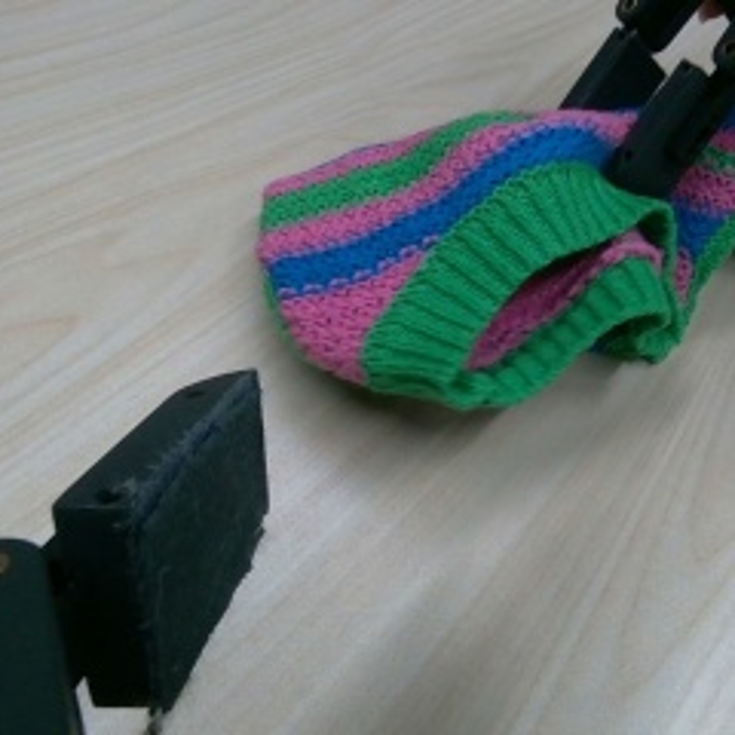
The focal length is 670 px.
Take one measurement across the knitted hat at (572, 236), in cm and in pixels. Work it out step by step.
Real span ≈ 7.2 cm
Edges: (536, 116), (607, 353)
Apparent span = √((607 − 536)² + (353 − 116)²) = 247 px
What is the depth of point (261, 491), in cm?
10.0
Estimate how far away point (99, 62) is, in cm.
26.2
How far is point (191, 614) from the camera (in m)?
0.077
